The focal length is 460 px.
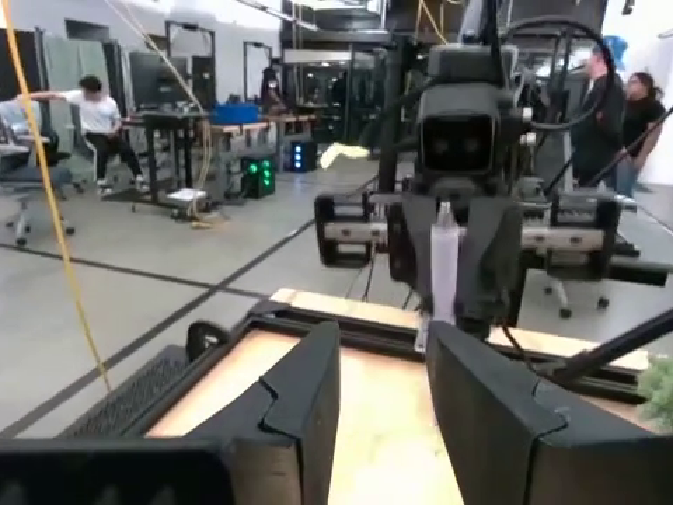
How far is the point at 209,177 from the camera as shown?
4.821m

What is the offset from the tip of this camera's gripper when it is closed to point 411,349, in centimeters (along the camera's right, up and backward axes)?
(11.0, -13.6, -61.4)

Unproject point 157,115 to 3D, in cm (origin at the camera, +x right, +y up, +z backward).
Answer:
(-159.7, 122.2, -405.2)

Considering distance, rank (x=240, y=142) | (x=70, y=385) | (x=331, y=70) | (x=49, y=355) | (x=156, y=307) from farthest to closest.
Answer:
1. (x=331, y=70)
2. (x=240, y=142)
3. (x=156, y=307)
4. (x=49, y=355)
5. (x=70, y=385)

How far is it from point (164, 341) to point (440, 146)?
2276 millimetres

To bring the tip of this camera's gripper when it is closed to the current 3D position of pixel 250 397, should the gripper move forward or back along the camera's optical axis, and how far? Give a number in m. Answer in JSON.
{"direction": "back", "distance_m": 0.041}

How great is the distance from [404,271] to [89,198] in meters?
5.260

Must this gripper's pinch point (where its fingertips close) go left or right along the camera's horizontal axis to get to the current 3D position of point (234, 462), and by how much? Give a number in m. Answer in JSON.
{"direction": "left", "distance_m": 0.018}

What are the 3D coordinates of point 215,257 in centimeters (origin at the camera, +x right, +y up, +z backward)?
(-90.8, -3.7, -340.5)

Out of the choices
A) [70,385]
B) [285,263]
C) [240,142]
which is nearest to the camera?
[70,385]

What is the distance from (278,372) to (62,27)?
6.662 metres

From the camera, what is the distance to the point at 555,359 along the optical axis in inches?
27.75

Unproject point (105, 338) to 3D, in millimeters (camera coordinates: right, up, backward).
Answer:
(-1178, -440, -2303)

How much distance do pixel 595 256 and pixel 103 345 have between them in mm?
2415

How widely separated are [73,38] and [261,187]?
9.525 feet

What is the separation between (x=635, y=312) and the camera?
2.830m

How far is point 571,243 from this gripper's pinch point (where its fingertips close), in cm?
21.7

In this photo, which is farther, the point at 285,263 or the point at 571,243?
the point at 285,263

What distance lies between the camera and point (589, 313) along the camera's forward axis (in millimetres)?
2771

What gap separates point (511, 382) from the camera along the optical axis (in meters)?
0.073

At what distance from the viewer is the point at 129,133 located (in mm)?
4515

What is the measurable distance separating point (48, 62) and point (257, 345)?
5.664 metres

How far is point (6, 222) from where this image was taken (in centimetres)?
362.4

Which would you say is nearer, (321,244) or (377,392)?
(321,244)

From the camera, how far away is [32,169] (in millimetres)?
3496

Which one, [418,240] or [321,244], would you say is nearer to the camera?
[418,240]

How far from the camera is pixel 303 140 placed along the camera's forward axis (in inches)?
234.60
